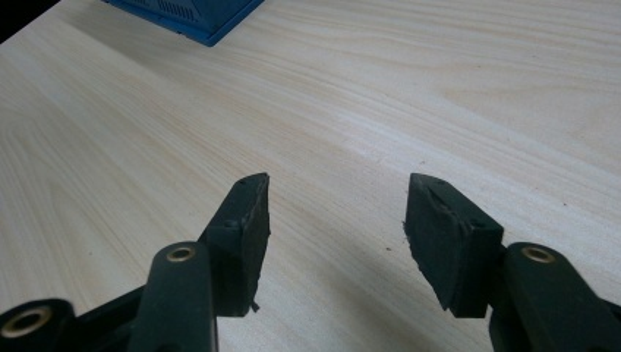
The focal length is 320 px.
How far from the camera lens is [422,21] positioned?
20.0 cm

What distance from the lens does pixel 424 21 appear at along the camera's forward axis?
199 millimetres

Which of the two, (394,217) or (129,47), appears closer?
(394,217)

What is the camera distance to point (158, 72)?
25.0 centimetres

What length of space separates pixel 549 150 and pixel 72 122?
0.310 m

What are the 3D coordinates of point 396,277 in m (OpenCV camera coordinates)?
(0.034, 0.040, 0.126)

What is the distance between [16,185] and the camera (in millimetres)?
223

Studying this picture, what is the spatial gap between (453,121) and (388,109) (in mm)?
33

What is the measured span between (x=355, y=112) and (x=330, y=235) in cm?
7.2

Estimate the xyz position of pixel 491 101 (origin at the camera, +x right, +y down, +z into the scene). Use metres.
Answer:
(0.089, -0.036, 0.155)

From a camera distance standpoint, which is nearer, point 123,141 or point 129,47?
point 123,141

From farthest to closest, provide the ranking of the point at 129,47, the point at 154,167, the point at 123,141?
the point at 129,47
the point at 123,141
the point at 154,167

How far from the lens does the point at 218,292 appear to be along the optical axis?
0.072 m

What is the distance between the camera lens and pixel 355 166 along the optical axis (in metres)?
0.158

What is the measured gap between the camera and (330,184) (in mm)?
156

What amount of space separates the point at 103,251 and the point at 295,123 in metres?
0.126

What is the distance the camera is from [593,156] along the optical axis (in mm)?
129
